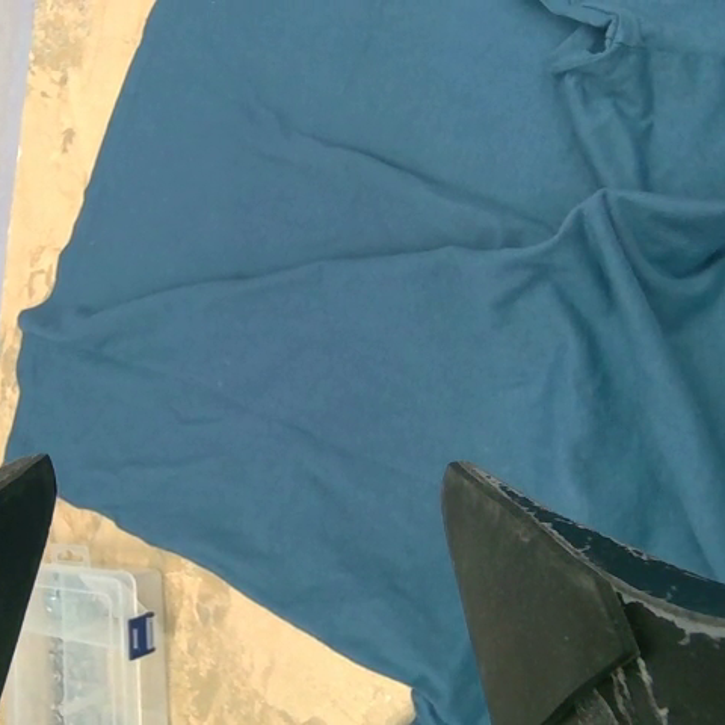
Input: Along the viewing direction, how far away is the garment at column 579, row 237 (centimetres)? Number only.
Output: 28.6
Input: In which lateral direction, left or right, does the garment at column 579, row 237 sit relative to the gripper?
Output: right
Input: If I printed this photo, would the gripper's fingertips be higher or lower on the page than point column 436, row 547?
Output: higher
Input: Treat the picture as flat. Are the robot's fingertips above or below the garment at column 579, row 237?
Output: below
